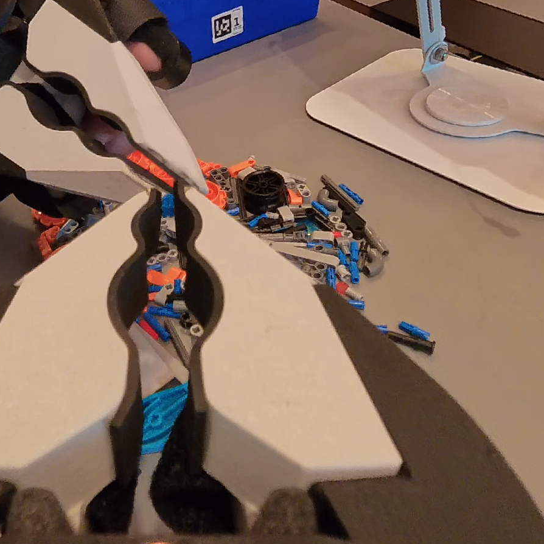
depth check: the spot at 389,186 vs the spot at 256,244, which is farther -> That would be the spot at 389,186.
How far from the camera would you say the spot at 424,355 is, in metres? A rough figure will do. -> The camera is 0.29 m from the spot at 424,355.
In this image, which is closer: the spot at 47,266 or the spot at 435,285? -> The spot at 47,266 is nearer the lens.
